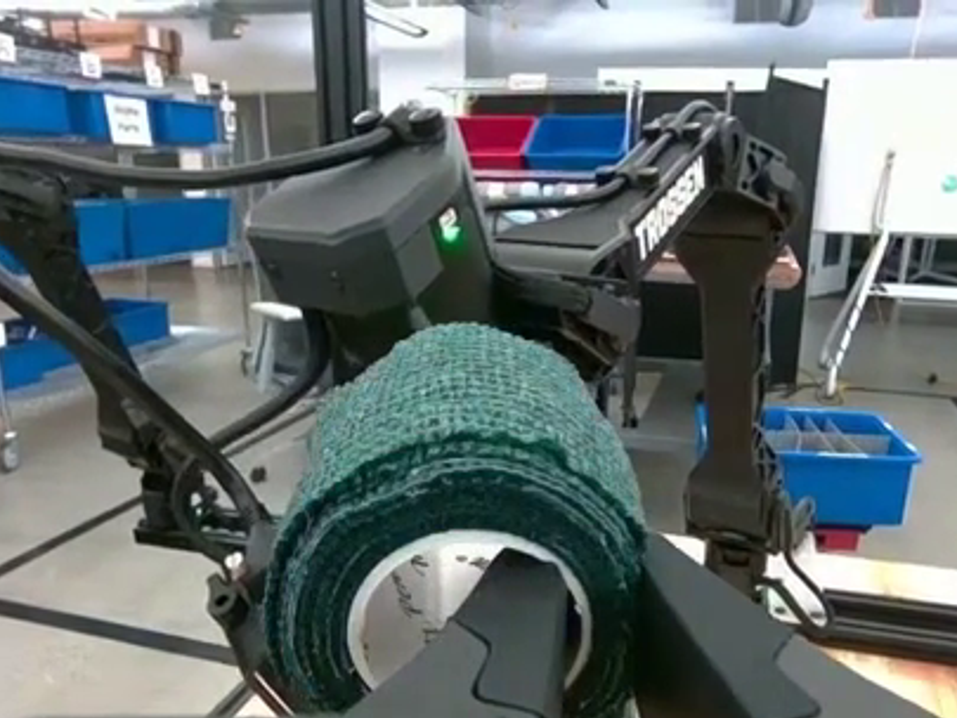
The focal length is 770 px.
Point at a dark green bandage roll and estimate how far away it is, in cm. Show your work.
Position in the image: (464, 440)
Edge pixels: (287, 513), (643, 528)
Size in the image = √((643 − 287)² + (528 − 513)²) = 356 px
True size ≈ 4.3 cm
Depth = focal length × true size ÷ size in the image = 770 × 4.3 ÷ 356 = 9.3 cm
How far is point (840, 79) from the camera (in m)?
4.08
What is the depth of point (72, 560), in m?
2.49
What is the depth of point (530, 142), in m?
4.12
